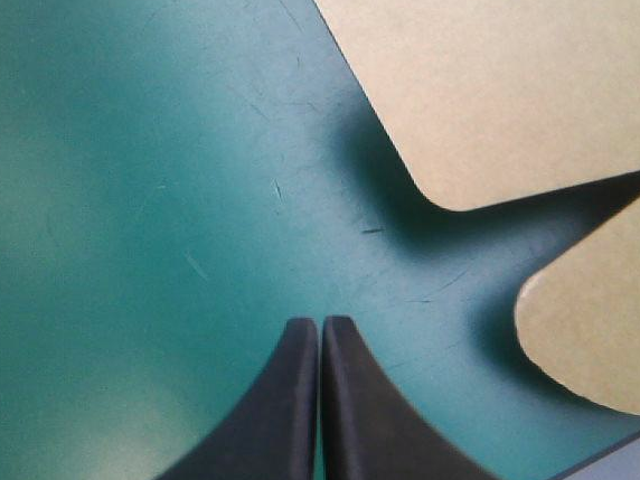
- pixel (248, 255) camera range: 26 cm
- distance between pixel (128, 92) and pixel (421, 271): 18 cm
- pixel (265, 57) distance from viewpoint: 29 cm
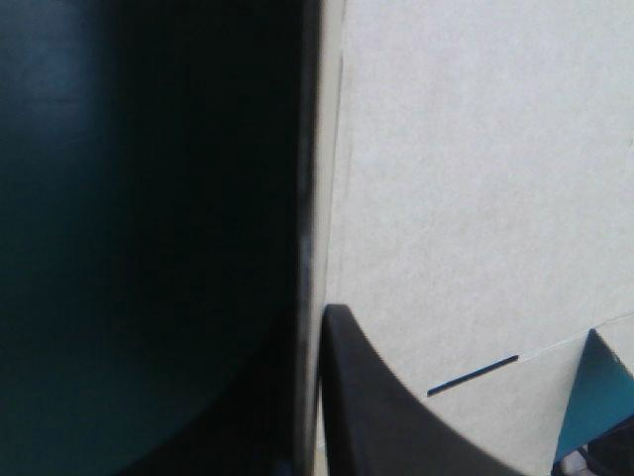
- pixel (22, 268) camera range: 13 cm
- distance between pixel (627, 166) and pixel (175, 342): 24 cm
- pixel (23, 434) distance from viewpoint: 14 cm
